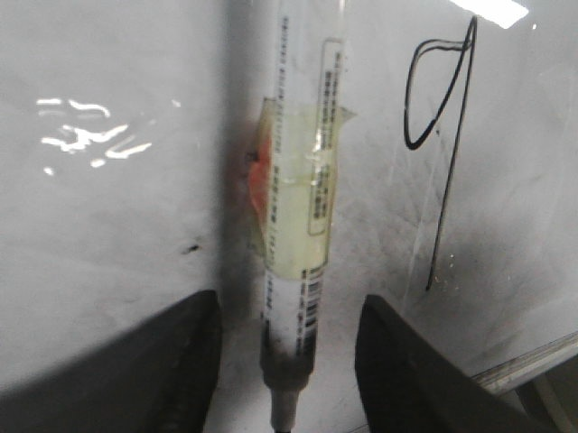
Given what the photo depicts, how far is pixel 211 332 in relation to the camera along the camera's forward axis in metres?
0.10

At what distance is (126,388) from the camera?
0.231 ft

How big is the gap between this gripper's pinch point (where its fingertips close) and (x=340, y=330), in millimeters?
59

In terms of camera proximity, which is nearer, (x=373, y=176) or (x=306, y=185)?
(x=306, y=185)

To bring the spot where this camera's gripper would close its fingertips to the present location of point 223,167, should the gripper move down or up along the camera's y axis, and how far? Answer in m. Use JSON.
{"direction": "up", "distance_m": 0.041}

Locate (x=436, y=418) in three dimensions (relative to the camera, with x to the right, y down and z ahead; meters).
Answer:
(0.022, 0.032, 0.066)

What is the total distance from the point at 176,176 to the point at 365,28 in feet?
0.24

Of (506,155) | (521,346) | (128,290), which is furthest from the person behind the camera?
(521,346)

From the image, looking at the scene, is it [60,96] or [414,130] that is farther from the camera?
[414,130]

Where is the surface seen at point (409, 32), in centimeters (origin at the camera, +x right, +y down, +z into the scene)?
(4.0, -5.6, 15.1)

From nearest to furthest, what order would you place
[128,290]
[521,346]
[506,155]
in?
[128,290], [506,155], [521,346]

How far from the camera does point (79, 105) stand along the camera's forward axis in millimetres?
95

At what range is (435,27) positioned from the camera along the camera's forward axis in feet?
0.52

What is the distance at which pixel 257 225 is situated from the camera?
0.429ft

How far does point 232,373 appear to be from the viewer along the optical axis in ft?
0.46

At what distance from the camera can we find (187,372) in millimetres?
81

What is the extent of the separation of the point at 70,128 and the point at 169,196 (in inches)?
1.08

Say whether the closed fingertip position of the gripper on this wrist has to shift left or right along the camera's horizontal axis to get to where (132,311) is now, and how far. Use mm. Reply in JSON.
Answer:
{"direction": "left", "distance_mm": 40}

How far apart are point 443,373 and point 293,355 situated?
0.146 ft

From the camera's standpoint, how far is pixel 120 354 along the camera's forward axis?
115mm

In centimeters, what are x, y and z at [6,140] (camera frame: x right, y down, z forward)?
(-5.6, -1.1, 8.8)

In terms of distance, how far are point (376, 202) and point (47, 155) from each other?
108 millimetres

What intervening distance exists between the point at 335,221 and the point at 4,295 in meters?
0.10

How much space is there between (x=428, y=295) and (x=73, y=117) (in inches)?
6.48

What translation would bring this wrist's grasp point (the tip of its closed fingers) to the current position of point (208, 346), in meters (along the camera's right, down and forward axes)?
(-0.017, -0.001, -0.020)

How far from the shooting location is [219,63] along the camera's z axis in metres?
0.11

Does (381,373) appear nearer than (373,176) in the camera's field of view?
Yes
